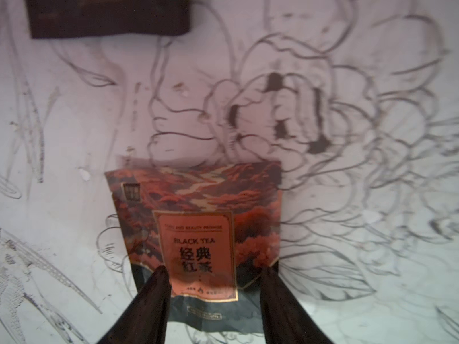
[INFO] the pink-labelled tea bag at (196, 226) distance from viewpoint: 8 cm
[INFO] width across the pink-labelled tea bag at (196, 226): 8 cm
